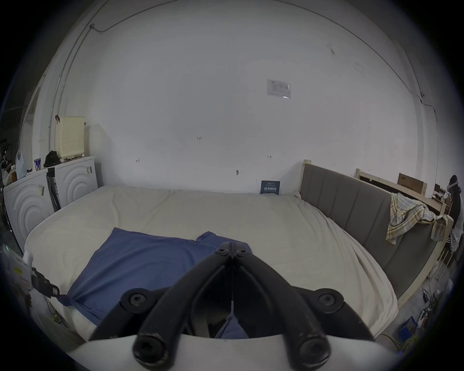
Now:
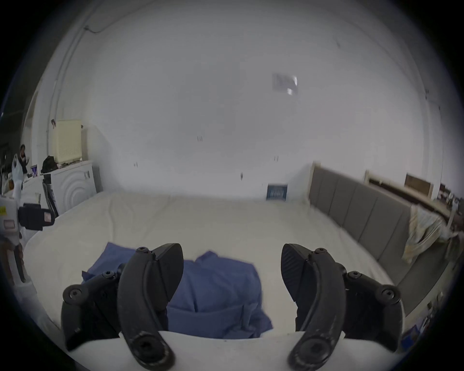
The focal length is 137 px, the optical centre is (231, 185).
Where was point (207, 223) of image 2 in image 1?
[205, 212]
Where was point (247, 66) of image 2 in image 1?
[244, 71]
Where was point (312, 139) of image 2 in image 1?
[303, 139]
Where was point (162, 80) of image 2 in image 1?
[165, 82]
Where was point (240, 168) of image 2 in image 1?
[236, 165]
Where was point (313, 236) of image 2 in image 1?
[302, 224]
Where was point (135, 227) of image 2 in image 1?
[140, 215]
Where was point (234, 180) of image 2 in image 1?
[230, 176]
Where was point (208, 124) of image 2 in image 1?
[207, 124]
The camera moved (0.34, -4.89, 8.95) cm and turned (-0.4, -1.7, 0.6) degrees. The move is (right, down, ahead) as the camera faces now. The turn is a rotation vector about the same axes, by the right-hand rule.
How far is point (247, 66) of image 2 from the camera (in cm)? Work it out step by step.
In image 1: (244, 71)
Lens distortion: too large to triangulate
Estimated depth ≈ 83.4 cm
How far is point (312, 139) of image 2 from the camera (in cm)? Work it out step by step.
In image 1: (303, 139)
Lens distortion: too large to triangulate
Estimated depth ≈ 100.2 cm
